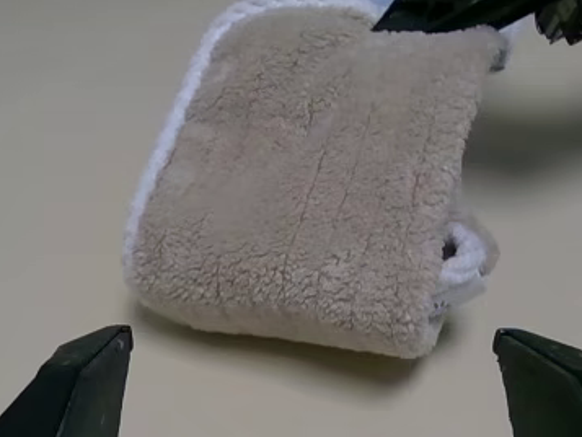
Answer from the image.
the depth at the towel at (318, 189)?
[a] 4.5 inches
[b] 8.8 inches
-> b
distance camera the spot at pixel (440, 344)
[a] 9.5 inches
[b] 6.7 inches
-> a
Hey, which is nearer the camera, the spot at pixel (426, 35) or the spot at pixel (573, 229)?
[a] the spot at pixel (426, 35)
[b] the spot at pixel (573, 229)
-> a
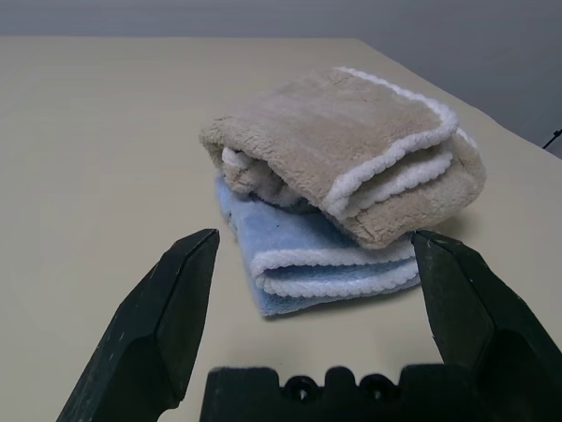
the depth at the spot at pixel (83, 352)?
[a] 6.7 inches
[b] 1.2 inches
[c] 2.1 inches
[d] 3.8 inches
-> a
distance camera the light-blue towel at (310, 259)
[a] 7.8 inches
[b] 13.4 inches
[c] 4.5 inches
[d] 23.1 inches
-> a
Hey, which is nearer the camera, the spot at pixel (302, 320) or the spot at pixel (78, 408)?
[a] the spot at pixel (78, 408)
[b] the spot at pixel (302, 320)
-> a
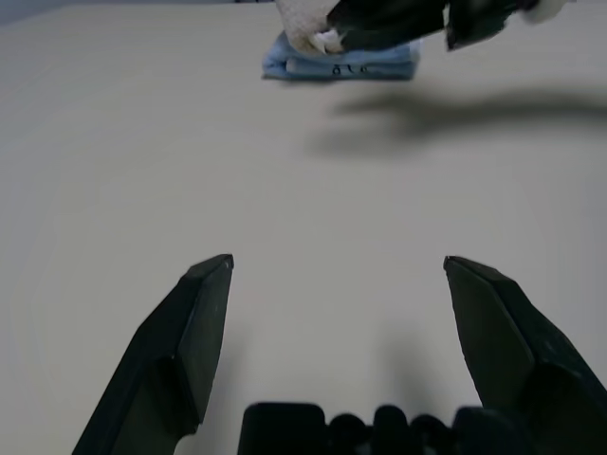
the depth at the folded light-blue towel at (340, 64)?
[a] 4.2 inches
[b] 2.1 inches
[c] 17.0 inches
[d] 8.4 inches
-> c
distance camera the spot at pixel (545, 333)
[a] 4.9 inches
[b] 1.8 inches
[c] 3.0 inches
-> c
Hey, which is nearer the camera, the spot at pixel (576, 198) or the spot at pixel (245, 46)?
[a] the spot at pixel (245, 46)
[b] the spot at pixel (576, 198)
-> b
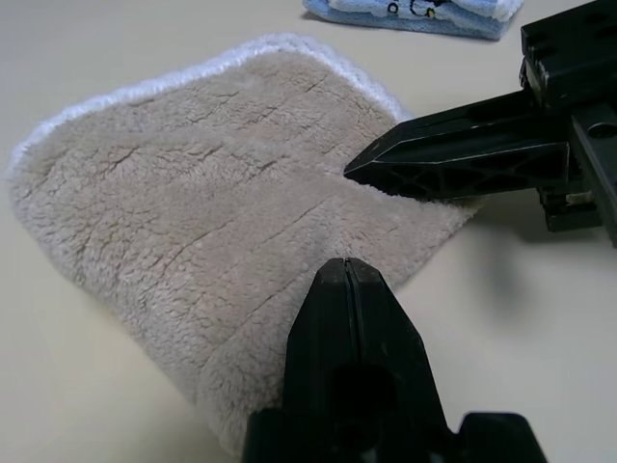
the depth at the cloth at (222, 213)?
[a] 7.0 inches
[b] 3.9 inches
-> a
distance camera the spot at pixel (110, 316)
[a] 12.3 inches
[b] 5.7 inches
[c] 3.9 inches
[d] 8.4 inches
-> b
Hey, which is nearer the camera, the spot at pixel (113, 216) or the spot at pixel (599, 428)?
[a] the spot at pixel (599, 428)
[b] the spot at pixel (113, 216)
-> a
